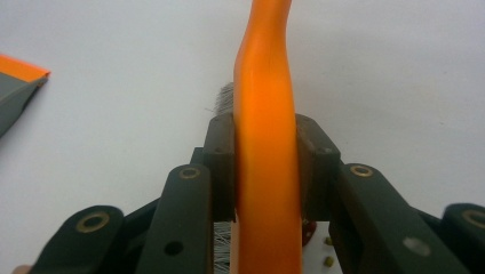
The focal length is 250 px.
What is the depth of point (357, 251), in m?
0.063
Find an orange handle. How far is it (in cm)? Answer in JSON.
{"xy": [267, 233], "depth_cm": 7.7}
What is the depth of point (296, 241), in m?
0.080
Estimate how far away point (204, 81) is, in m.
0.174
